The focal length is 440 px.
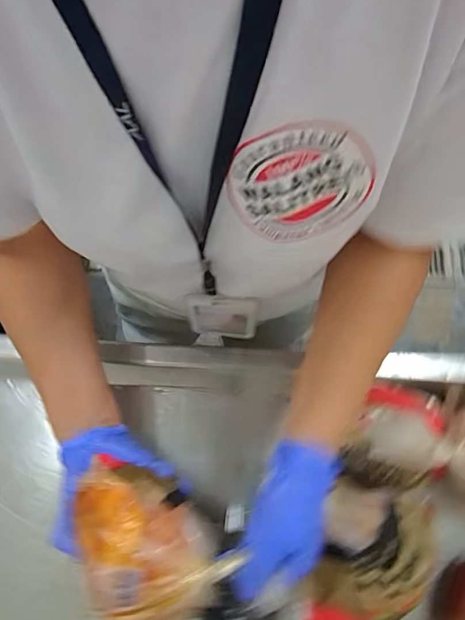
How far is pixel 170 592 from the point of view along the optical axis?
308 millimetres

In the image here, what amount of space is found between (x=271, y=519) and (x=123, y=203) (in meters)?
0.25

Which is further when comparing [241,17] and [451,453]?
[451,453]

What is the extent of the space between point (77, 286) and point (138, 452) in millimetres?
173

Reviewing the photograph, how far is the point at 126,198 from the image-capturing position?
0.897ft

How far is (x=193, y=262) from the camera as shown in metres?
0.32

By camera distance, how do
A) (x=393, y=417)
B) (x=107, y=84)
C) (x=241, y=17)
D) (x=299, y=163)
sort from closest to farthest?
(x=241, y=17)
(x=107, y=84)
(x=299, y=163)
(x=393, y=417)

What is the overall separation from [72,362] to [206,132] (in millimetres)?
286

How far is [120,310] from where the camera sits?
0.74 m

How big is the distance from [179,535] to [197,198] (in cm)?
24.1

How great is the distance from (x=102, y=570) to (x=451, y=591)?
0.38 m

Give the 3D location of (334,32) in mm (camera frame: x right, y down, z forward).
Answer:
(39, -105, 182)

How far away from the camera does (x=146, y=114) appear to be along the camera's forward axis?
0.712 ft

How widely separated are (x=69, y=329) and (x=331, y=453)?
0.27 m

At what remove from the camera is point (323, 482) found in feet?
1.07

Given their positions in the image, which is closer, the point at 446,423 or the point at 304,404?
the point at 304,404

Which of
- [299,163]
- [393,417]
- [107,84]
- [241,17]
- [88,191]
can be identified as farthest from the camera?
[393,417]

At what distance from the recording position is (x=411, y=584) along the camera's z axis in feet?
1.23

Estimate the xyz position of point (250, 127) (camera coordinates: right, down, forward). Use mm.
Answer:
(9, -87, 226)

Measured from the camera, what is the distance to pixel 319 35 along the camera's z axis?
0.18 metres

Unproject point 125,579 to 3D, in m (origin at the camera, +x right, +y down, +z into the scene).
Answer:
(-0.077, 0.195, 0.302)

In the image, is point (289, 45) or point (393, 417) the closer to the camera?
point (289, 45)

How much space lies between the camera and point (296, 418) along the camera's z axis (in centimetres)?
35.0
